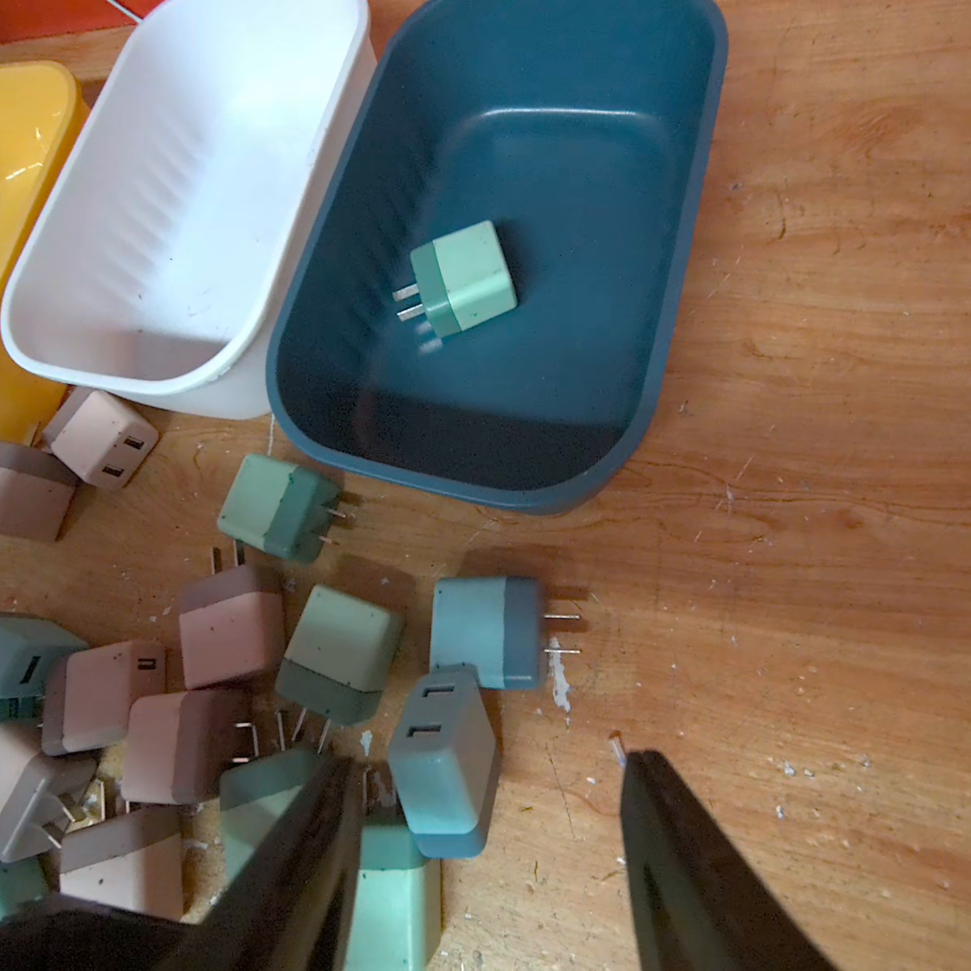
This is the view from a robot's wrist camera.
Operator: Would the hand remain short of the blue plug seen at column 444, row 749 following a 50 millimeters forward move along its axis? Answer yes or no.
Robot: yes
Operator: Tell me if the blue plug seen at column 444, row 749 is further right than the fingers. Answer yes or no.
Robot: no
